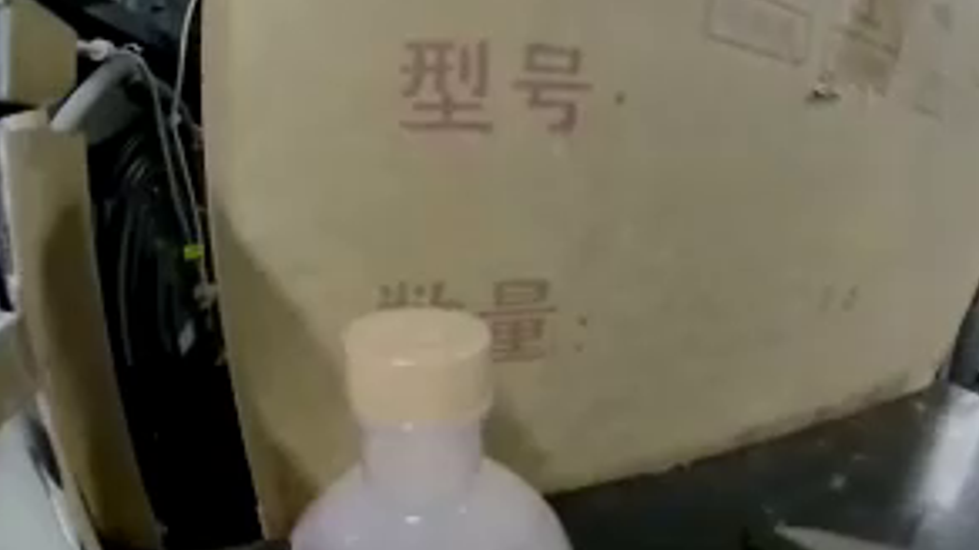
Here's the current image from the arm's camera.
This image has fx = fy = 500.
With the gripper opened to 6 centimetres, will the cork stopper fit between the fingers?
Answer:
yes
